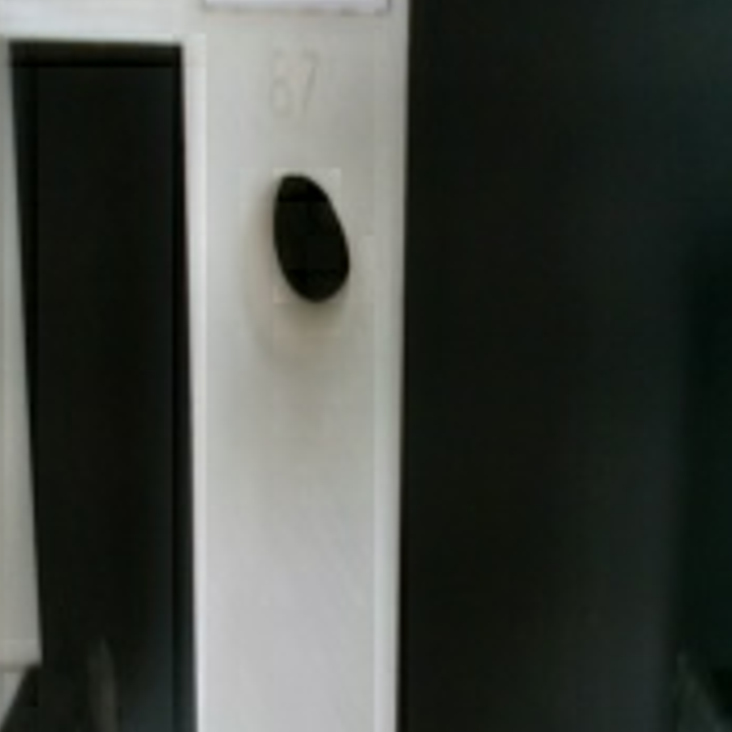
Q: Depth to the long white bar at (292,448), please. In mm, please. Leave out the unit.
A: 96
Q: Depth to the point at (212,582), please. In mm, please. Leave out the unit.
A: 98
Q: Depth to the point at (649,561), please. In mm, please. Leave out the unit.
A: 129
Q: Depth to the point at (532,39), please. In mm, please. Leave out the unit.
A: 118
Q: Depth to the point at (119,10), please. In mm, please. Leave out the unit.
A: 97
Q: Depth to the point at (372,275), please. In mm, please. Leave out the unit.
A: 93
